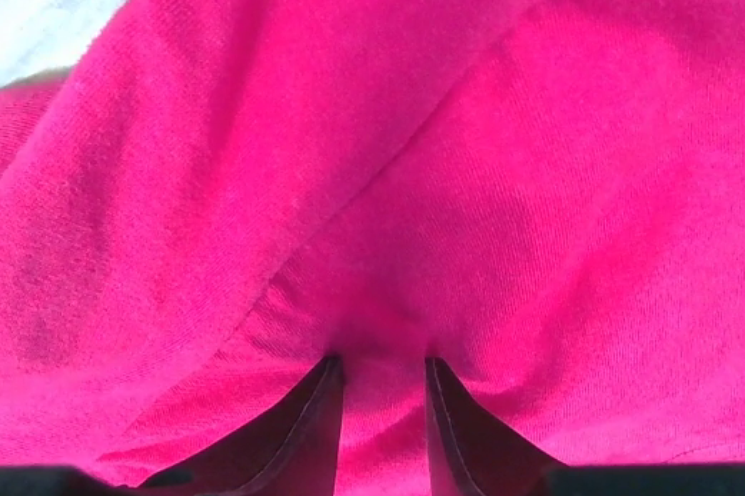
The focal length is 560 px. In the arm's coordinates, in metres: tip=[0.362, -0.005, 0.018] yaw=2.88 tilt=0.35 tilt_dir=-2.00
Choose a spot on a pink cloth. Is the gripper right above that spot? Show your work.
Pink cloth: at (516, 165)
Where the gripper would land: (381, 371)
Gap right in the image ≈ 0.031 m
Gap up in the image ≈ 0.056 m
Image right, in the arm's axes = (cos(yaw), sin(yaw)) = (cos(2.88), sin(2.88)) = (-0.966, 0.259)
Image up, in the arm's axes = (-sin(yaw), cos(yaw)) = (-0.259, -0.966)
Move = gap right * image right + gap up * image up = 0.031 * (-0.966, 0.259) + 0.056 * (-0.259, -0.966) = (-0.044, -0.046) m
New position = tip + move = (0.362, -0.005) + (-0.044, -0.046) = (0.318, -0.051) m
Length of the move = sqrt((-0.044)^2 + (-0.046)^2) = 0.064 m
Lined up (within 0.02 m)? 0.064 >= 0.02, so no
